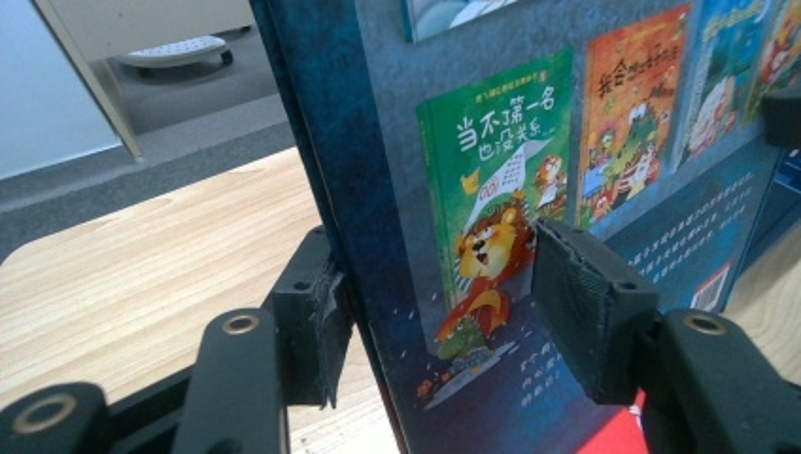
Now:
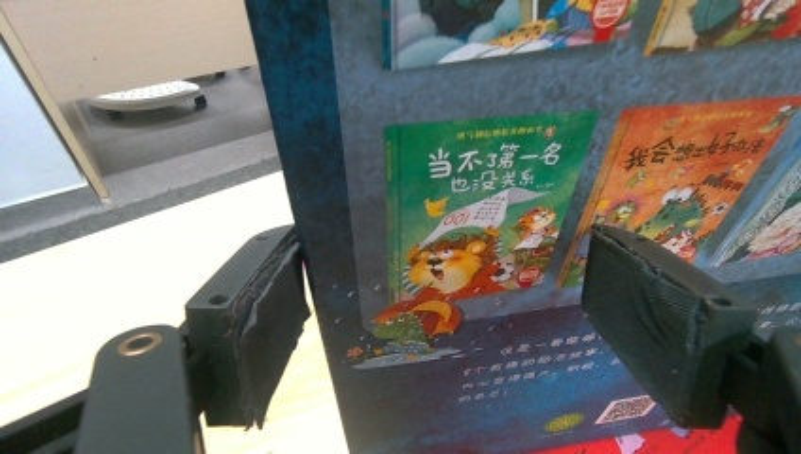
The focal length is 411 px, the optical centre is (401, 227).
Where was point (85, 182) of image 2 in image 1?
[120, 141]
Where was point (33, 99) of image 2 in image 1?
[64, 58]
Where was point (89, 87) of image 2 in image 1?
[117, 45]
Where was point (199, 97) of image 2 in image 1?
[225, 52]
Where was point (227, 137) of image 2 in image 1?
[254, 94]
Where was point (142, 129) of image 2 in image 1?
[171, 86]
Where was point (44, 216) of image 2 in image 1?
[83, 175]
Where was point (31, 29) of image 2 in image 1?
out of view
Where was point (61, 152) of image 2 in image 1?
[95, 111]
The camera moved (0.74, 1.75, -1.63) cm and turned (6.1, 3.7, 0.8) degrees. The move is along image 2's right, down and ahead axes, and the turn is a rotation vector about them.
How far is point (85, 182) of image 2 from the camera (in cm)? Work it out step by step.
Same point in image 1: (120, 141)
Lens distortion: small
Without the rotation = (120, 141) rotated by (-6.1, -3.7, -0.8) degrees = (83, 187)
Disparity in y = 187 - 182 = 5 px, too small to triangulate
Depth ≈ 125.9 cm
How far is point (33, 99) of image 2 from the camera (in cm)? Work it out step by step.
Same point in image 1: (64, 58)
Lens distortion: small
Without the rotation = (64, 58) rotated by (-6.1, -3.7, -0.8) degrees = (29, 104)
Disparity in y = 104 - 99 = 5 px, too small to triangulate
Depth ≈ 107.1 cm
